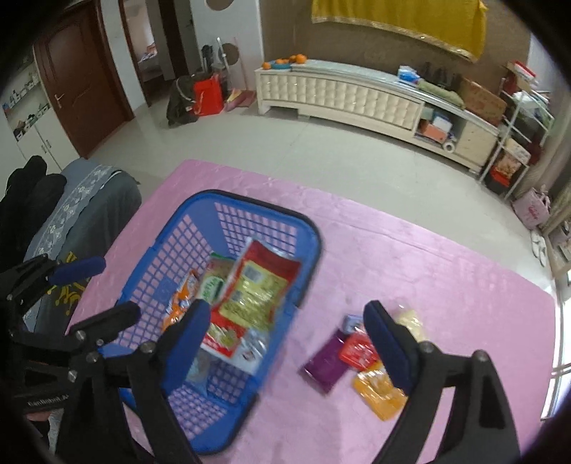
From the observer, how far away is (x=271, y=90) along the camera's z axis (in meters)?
1.29

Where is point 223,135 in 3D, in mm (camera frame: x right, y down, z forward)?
(-438, -759, 1362)

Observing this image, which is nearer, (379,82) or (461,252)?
(461,252)

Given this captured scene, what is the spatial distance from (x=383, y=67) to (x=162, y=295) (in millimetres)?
1810

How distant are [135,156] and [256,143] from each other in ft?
3.48

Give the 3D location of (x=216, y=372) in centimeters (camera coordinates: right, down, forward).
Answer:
(-9.9, 18.3, 25.9)

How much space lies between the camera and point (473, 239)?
2.785ft

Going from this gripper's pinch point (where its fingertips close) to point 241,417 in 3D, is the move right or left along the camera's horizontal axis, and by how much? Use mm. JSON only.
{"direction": "left", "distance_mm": 37}

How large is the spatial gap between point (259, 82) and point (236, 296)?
1595 millimetres

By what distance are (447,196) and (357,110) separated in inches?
30.93

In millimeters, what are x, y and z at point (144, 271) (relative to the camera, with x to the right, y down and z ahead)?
(-165, 32, 214)

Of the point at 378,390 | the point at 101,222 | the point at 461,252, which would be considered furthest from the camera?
the point at 101,222

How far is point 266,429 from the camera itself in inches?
8.41

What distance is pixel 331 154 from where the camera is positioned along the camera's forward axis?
1.18 m

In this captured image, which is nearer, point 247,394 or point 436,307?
point 247,394

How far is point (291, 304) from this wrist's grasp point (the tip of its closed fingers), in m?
0.06

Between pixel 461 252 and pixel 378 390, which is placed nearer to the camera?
pixel 378 390

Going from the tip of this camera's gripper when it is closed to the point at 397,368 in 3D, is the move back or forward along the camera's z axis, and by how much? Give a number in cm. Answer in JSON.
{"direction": "back", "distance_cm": 5.9}

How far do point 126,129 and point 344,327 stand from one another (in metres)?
2.82

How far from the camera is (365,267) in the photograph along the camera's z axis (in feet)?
1.10

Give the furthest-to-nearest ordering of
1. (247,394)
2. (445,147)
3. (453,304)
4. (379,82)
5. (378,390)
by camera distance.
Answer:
(445,147) → (379,82) → (453,304) → (378,390) → (247,394)

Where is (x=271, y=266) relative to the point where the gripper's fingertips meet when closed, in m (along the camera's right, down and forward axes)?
(-0.019, -0.010, 0.125)

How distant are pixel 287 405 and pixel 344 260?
23.8 cm

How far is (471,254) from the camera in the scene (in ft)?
1.09

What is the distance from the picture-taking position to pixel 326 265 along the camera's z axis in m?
0.34

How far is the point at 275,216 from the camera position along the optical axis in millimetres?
238

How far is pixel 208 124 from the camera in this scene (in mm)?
1496
